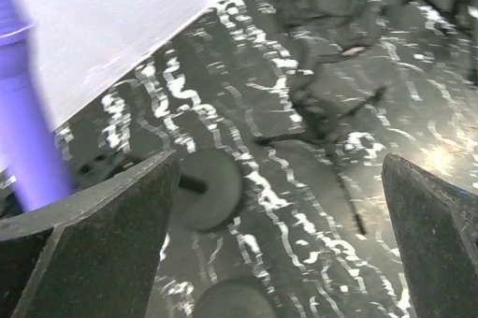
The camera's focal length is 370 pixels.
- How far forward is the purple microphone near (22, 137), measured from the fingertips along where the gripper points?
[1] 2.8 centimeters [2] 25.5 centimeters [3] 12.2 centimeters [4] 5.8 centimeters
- 4
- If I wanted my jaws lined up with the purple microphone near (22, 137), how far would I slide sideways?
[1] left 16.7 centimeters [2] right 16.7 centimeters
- 1
